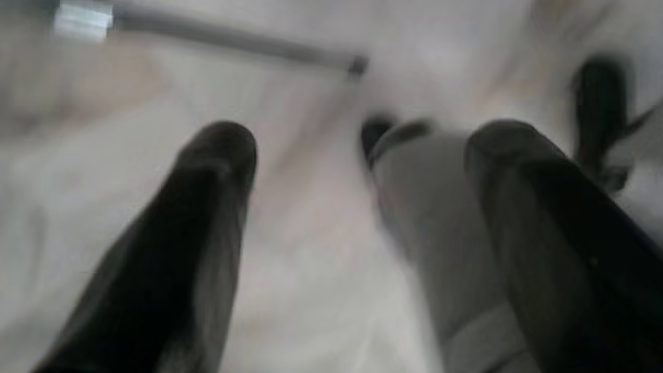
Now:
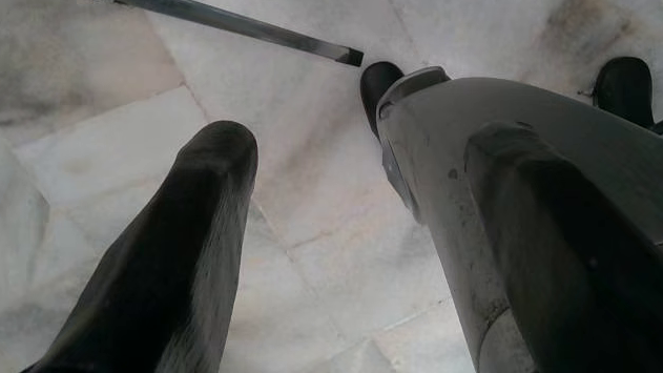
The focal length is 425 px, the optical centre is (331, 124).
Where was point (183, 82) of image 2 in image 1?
[172, 88]
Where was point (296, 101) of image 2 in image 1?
[286, 98]
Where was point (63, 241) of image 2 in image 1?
[62, 252]
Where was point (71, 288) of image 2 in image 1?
[71, 295]
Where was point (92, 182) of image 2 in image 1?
[87, 191]
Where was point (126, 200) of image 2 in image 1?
[122, 207]
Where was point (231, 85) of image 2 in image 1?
[220, 86]
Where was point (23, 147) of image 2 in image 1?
[16, 160]
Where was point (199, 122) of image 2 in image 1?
[190, 125]
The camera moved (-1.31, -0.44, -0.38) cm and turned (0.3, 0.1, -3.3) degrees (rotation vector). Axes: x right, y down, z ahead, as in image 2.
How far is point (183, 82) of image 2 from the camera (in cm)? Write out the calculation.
Match in image 1: (172, 88)
Lens distortion: small
Corrected for the turn = (172, 88) rotated by (-0.3, -0.1, 3.3) degrees = (174, 81)
Disparity in x = 174 − 183 = -9 px, too small to triangulate
Estimated depth ≈ 60.2 cm
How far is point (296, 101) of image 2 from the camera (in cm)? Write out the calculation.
Match in image 1: (286, 98)
Lens distortion: small
Corrected for the turn = (286, 98) rotated by (-0.3, -0.1, 3.3) degrees = (287, 98)
Disparity in x = 287 − 296 = -9 px, too small to triangulate
Estimated depth ≈ 59.7 cm
